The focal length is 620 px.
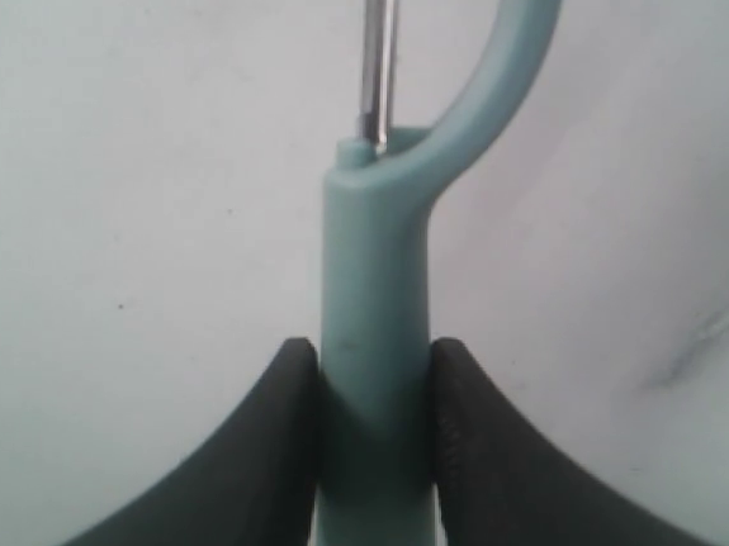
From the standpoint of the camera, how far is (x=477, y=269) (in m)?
0.157

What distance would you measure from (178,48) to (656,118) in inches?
4.39

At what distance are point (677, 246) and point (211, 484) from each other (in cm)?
12.9

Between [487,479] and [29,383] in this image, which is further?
[29,383]

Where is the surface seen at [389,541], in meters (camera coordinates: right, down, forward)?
(0.004, 0.046, 0.111)

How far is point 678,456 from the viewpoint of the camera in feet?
0.570

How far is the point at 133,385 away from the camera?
164 mm

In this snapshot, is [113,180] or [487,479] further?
[113,180]

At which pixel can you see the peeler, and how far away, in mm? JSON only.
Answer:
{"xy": [373, 246], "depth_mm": 102}

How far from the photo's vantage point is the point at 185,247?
153mm

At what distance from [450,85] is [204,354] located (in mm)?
90

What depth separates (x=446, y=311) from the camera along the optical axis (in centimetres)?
16.0

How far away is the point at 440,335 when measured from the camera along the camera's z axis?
162mm

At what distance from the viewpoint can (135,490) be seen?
173 millimetres

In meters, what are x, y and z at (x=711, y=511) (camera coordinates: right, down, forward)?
(0.097, 0.066, 0.179)

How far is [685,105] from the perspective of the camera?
0.477 ft

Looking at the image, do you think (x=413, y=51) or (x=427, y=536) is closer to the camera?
(x=427, y=536)

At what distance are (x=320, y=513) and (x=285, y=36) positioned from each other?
0.099 m
